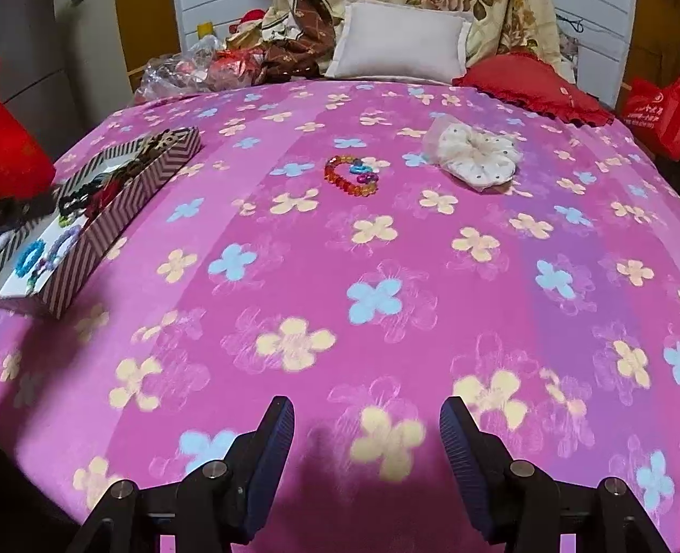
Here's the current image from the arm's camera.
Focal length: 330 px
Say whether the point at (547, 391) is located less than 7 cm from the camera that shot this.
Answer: nope
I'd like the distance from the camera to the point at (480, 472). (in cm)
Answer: about 6.6 cm
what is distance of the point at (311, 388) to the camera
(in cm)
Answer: about 17.1 cm
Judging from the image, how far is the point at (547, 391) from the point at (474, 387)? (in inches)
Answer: about 1.9 in
